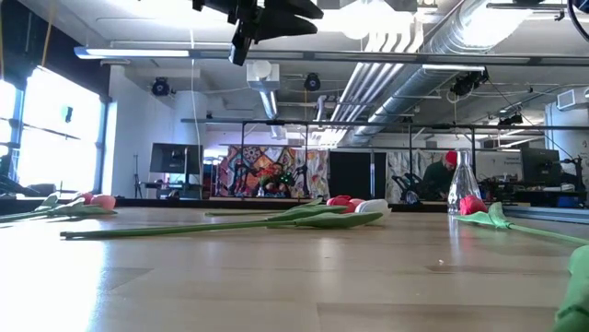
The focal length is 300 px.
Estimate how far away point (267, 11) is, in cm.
36.9
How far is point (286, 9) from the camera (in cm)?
33.6
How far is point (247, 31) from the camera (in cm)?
37.2
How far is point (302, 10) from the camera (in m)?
0.341
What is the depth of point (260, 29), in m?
0.355
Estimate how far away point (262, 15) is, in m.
0.365
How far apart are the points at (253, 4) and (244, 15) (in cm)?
2.0
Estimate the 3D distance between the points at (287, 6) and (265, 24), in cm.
3.8
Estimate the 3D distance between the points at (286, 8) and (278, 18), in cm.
3.3
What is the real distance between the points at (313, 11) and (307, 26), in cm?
2.3
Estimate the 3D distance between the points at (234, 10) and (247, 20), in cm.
2.2
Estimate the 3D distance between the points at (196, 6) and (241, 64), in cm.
8.7
